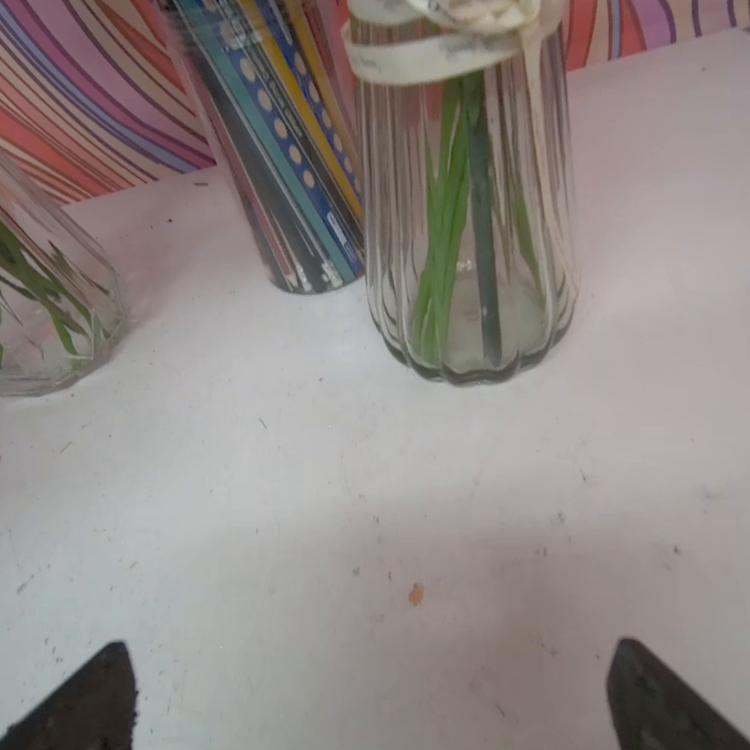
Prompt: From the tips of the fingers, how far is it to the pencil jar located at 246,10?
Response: About 23.6 cm.

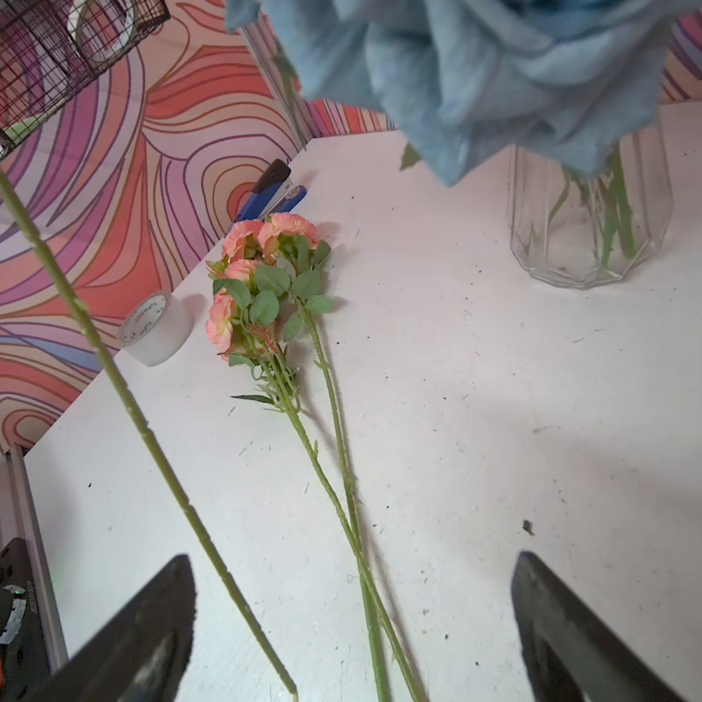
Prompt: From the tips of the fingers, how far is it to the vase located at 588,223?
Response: About 28.7 cm.

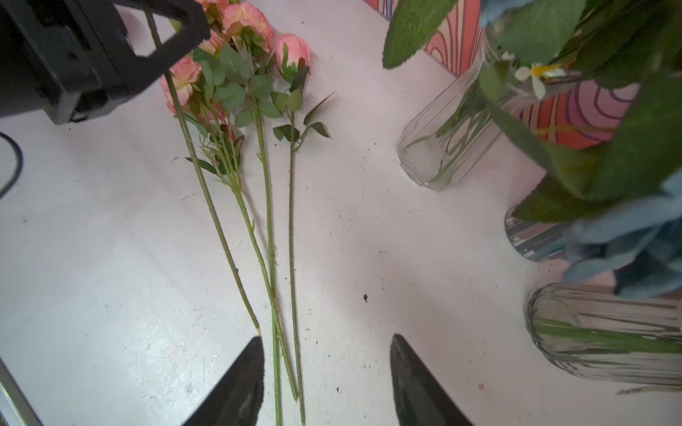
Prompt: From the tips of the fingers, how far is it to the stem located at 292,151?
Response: About 29.1 cm.

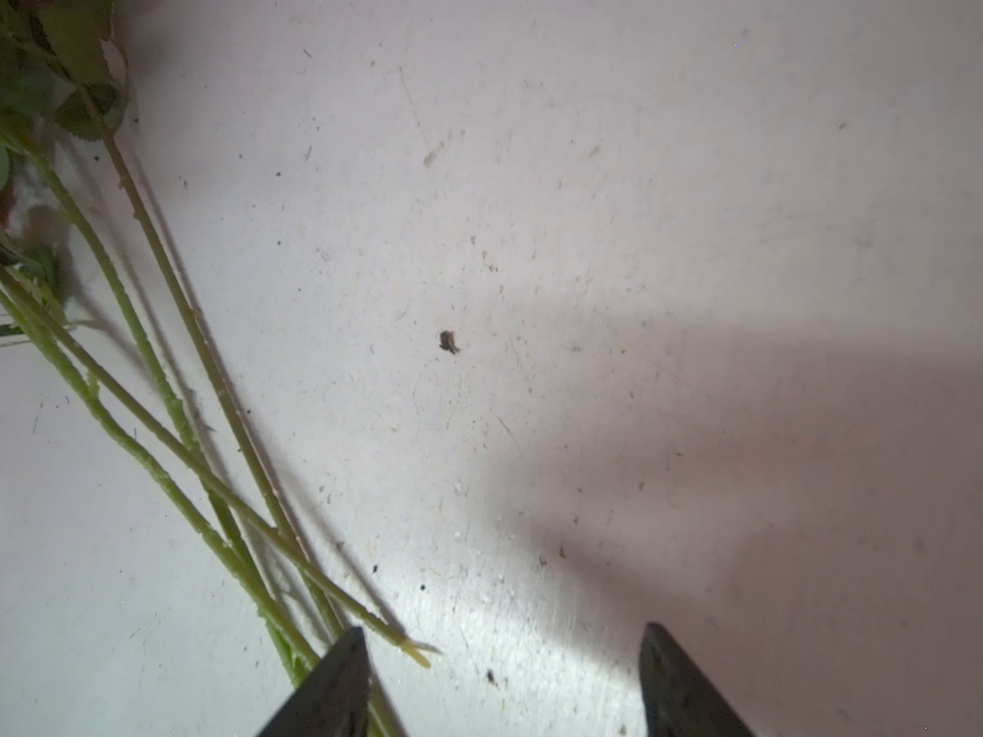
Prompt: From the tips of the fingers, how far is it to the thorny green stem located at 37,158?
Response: About 32.6 cm.

